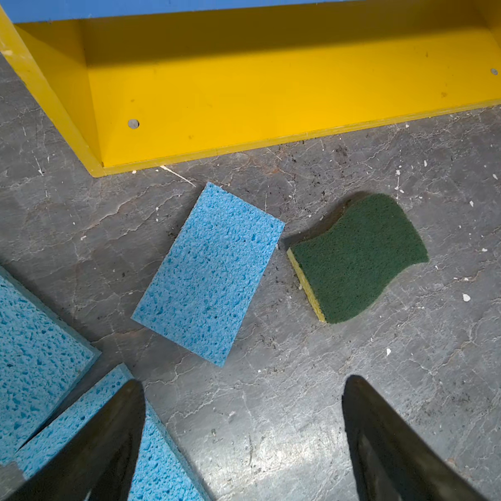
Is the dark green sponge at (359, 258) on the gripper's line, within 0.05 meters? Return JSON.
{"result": false}

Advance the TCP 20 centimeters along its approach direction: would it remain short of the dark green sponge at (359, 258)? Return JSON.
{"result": false}

